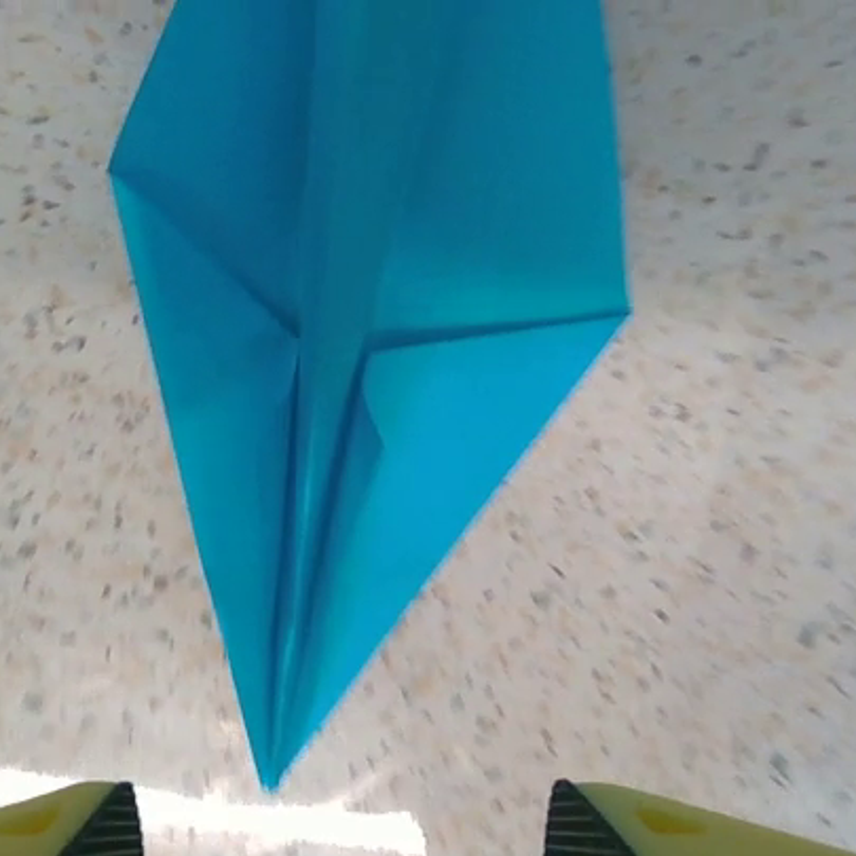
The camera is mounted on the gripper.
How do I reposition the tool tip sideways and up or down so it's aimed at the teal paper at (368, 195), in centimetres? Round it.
right: 1, up: 6
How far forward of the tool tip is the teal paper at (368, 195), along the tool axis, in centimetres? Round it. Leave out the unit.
10
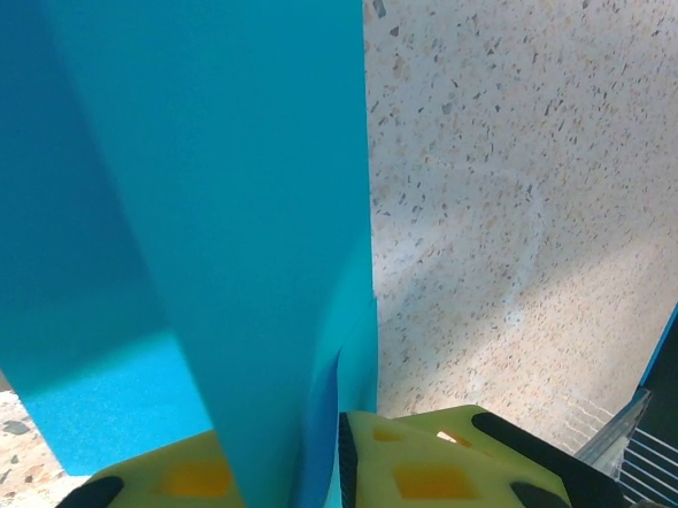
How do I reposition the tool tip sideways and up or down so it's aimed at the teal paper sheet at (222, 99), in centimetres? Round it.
left: 2, up: 6
